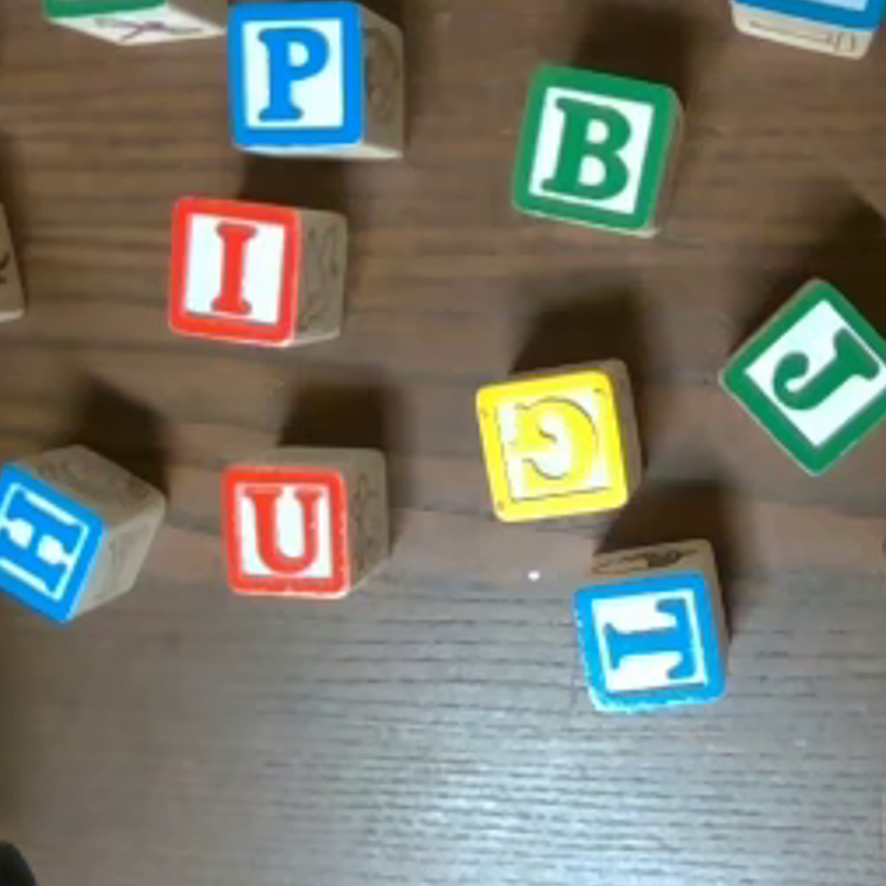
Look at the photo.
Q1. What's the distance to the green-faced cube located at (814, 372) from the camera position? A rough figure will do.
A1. 9 inches

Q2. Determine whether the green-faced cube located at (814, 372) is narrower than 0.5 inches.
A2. No

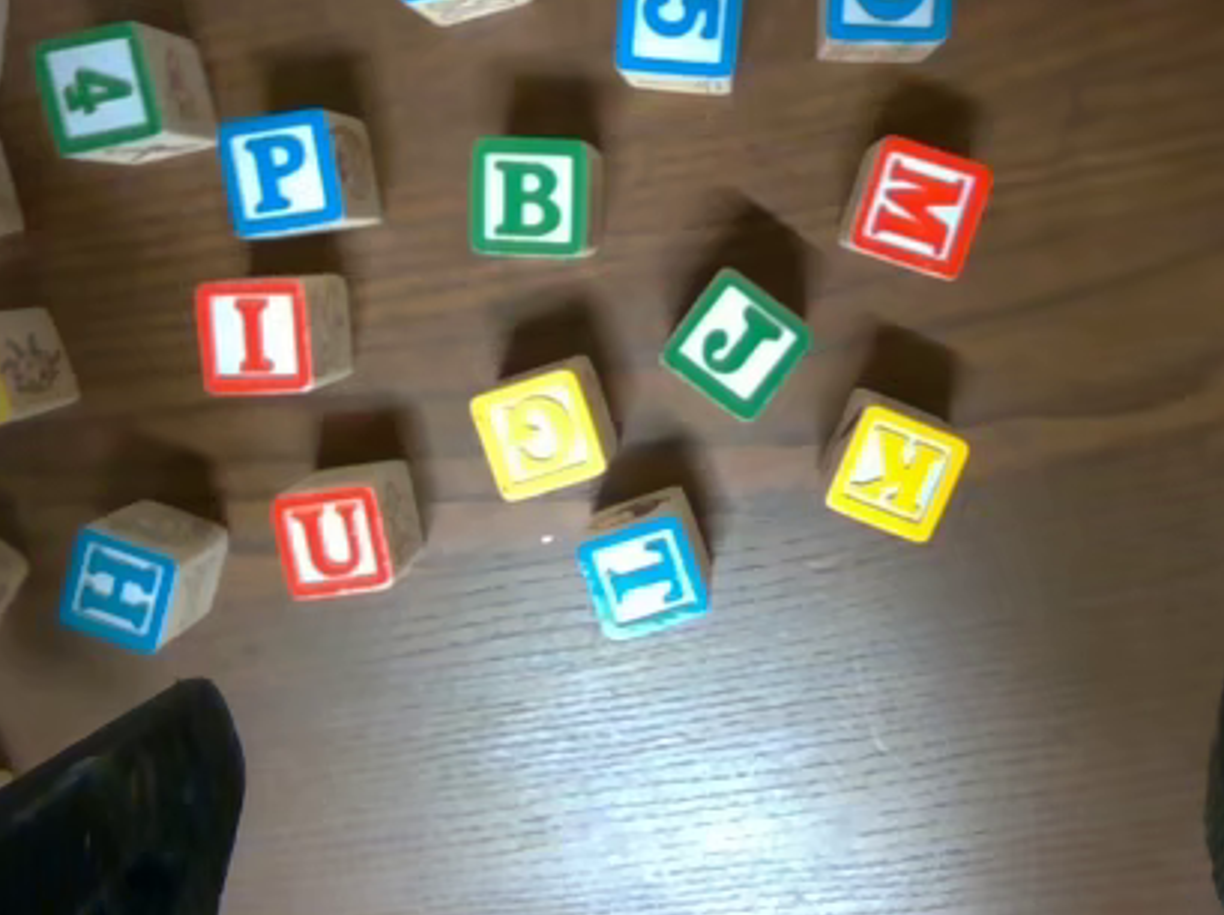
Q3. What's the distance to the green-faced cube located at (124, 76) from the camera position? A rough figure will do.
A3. 10 inches

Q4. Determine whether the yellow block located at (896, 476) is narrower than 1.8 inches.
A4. Yes

